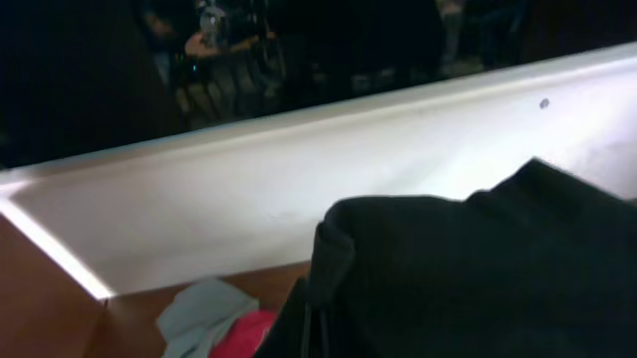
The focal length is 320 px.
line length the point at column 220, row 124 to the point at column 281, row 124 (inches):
5.4
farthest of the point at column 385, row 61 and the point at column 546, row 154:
point at column 546, row 154
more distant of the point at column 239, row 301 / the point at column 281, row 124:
point at column 239, row 301
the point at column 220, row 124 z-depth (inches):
25.4
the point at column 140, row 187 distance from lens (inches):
24.9
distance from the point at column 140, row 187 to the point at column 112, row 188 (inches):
2.1
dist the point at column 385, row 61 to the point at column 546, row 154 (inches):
16.1
